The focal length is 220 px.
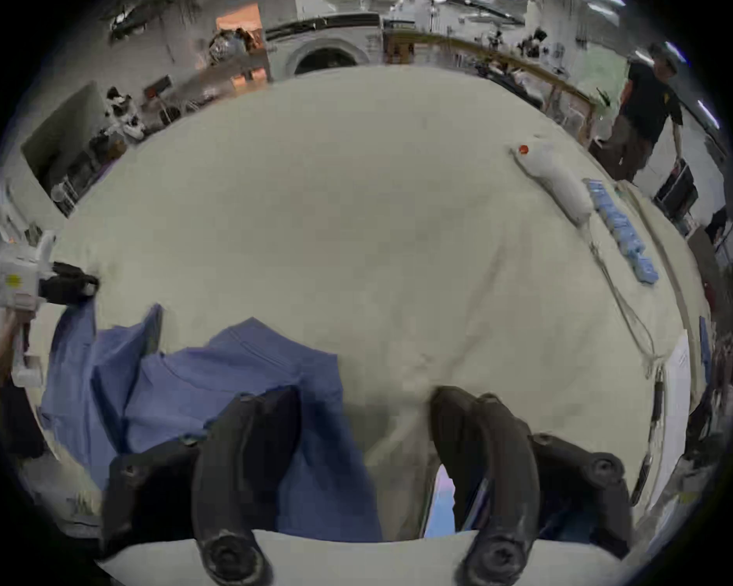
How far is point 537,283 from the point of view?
12.4 cm

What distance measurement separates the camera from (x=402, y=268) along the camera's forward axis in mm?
133

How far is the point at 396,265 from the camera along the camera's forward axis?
13.4 centimetres

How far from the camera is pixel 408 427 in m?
0.096

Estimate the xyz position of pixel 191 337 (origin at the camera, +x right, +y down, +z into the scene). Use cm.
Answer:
(-11.9, 3.0, 11.9)

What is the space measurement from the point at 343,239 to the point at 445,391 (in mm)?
111

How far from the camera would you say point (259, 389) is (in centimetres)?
8.8

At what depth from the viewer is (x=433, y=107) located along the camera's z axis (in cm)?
25.7

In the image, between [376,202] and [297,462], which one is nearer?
[297,462]

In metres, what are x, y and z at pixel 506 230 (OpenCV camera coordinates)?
(0.108, -0.048, 0.144)

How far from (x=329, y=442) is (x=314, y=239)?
12.3cm

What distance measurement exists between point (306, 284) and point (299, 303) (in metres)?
0.013

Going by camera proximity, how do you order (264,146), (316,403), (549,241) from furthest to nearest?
1. (264,146)
2. (549,241)
3. (316,403)

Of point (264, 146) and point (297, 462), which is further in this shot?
point (264, 146)

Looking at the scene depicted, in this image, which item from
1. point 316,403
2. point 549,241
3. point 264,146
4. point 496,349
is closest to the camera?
point 316,403

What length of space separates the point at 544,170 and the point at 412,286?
0.695 ft

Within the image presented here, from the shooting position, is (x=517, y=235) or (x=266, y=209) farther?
(x=266, y=209)

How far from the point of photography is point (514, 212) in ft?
0.502

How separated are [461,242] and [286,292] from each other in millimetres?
119

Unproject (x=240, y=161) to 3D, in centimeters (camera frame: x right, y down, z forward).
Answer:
(-15.0, -15.7, 20.7)

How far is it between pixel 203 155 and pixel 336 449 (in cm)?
40.2

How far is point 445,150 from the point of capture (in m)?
0.193

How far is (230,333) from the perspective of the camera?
0.120 m
